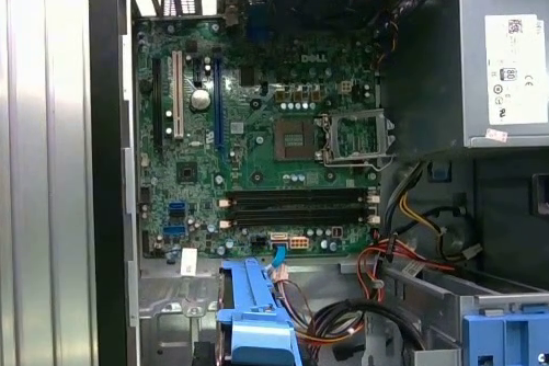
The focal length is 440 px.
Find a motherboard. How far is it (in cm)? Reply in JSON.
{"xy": [261, 135], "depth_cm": 44.4}
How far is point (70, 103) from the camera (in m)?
0.46
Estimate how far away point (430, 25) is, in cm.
34.6
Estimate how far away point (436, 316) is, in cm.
33.6
